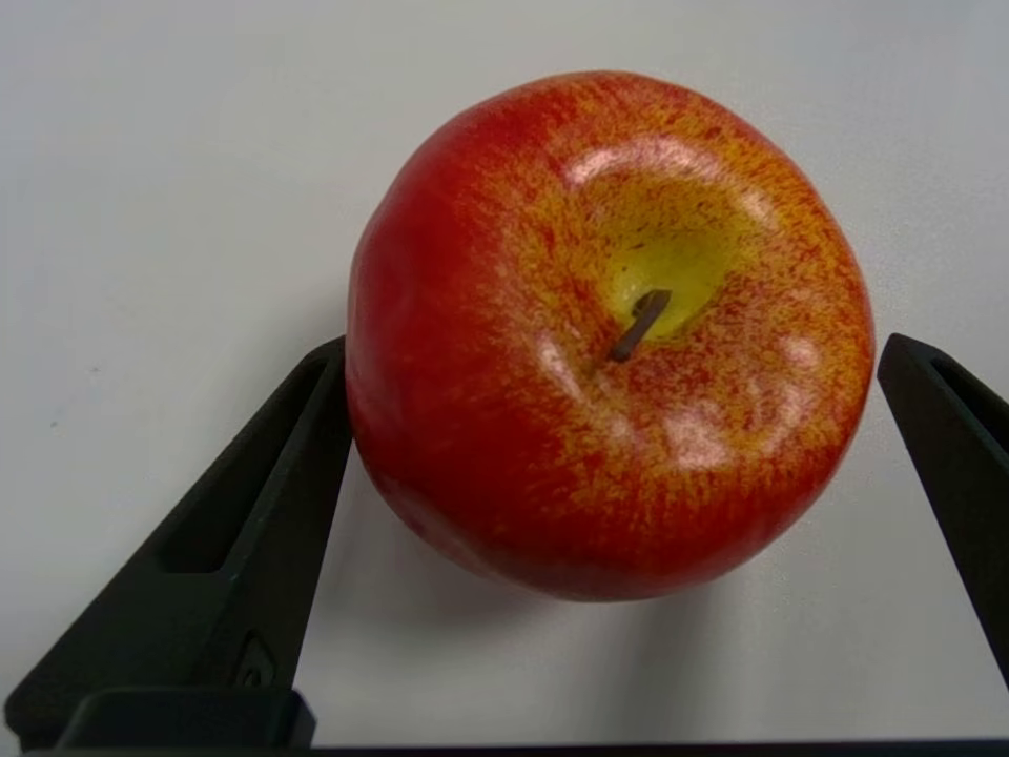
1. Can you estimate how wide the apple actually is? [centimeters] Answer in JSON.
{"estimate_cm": 6.7}
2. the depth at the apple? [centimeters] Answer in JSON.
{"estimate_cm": 8.0}
